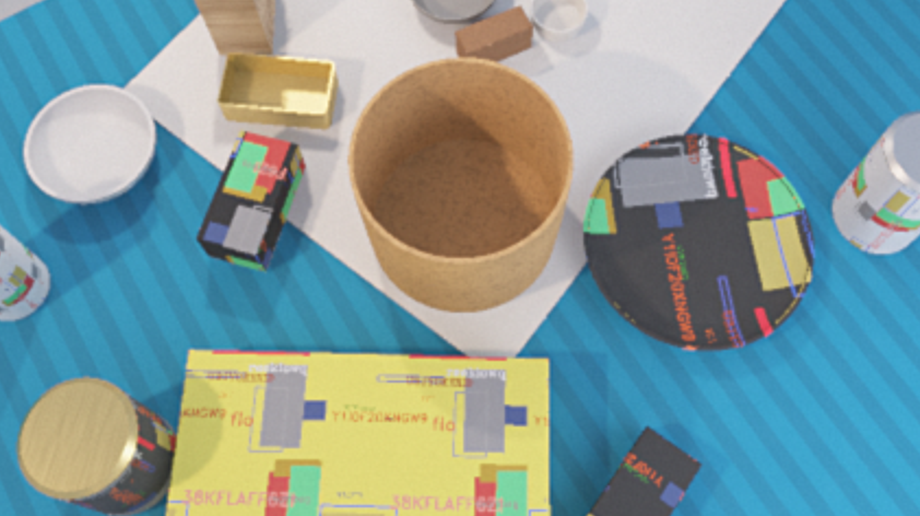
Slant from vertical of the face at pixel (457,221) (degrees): 90
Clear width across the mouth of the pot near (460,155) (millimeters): 146
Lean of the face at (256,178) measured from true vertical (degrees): 90
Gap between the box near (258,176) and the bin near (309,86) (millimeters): 25
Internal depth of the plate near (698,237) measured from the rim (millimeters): 11
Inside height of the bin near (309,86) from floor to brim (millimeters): 27
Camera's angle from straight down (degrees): 19
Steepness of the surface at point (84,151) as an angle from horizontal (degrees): 1
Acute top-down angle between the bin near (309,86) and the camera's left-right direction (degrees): 6
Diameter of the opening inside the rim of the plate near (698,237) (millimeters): 169
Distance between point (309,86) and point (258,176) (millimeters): 109
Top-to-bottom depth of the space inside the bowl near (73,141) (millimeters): 24
